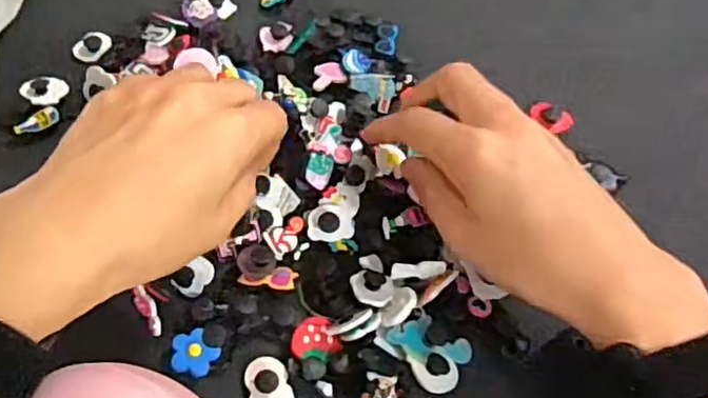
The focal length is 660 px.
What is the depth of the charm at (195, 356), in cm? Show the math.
Edge pixels: (170, 353), (221, 353)
Physical span: about 2.6 cm
Apparent span = 221 - 170 = 51 px
Depth = focal length * physical span / apparent span = 660 * 2.6 / 51 = 33.6 cm
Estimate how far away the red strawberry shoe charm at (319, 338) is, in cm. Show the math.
Edge pixels: (289, 343), (341, 343)
Physical span: about 2.6 cm
Apparent span = 341 - 289 = 52 px
Depth = focal length * physical span / apparent span = 660 * 2.6 / 52 = 33.0 cm
